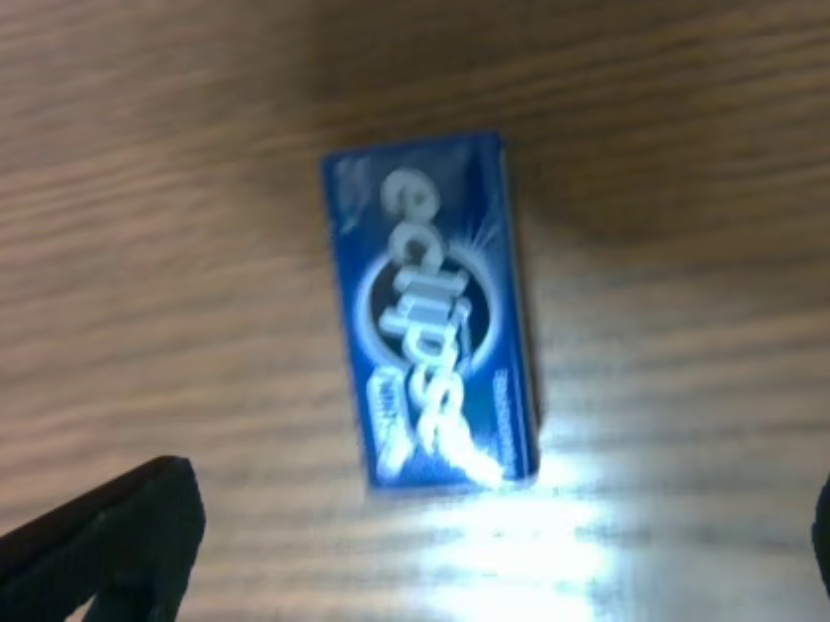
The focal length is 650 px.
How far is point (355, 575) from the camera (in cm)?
17.2
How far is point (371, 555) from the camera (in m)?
0.171
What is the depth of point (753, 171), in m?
0.150
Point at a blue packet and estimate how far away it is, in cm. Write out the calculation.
Position in the image: (415, 193)
Edge pixels: (410, 141), (453, 487)
Size in pixels = √((453 - 410)² + (487 - 141)²) = 349 px
Real size ≈ 7.5 cm
Depth = focal length · real size / size in pixels = 650 · 7.5 / 349 = 14.0 cm
